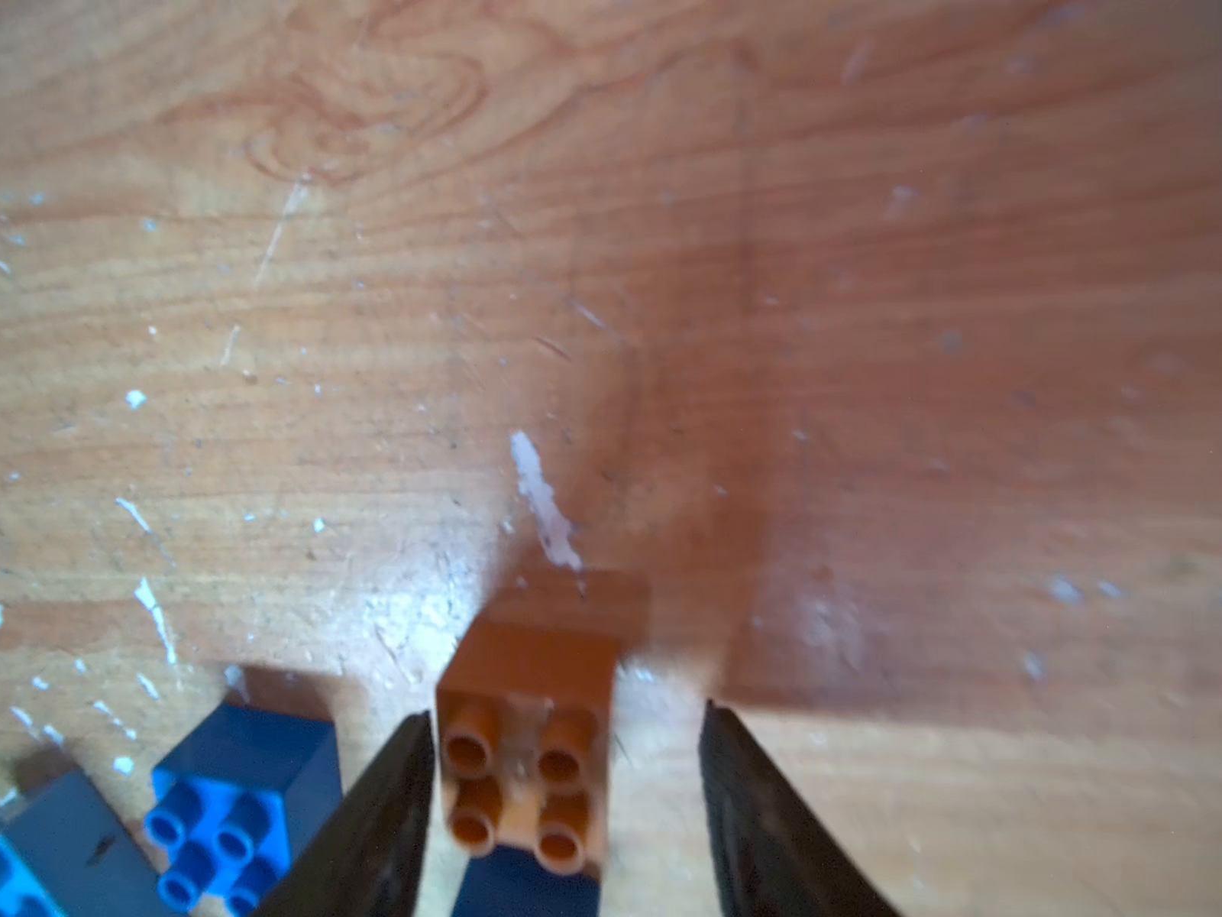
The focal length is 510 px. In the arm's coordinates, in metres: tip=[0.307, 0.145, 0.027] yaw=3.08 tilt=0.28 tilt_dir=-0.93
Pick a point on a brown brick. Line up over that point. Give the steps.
Brown brick: at (524, 763)
Spot straight below the gripper: (571, 739)
Gap right in the picture: about -0.007 m
Gap up in the picture: about 0.000 m
Picture right, in the arm's axes = (cos(yaw), sin(yaw)) = (cos(3.08), sin(3.08)) = (-0.998, 0.062)
Picture up, in the arm's axes = (-sin(yaw), cos(yaw)) = (-0.062, -0.998)
Move = gap right * picture right + gap up * picture up = -0.007 * (-0.998, 0.062) + 0.000 * (-0.062, -0.998) = (0.007, 0.000) m
Goal = tip + move = (0.307, 0.145) + (0.007, 0.000) = (0.314, 0.145) m
Distance to move = sqrt(0.007^2 + 0.000^2) = 0.007 m
Lined up already (within 0.02 m)? 0.007 < 0.02, so yes
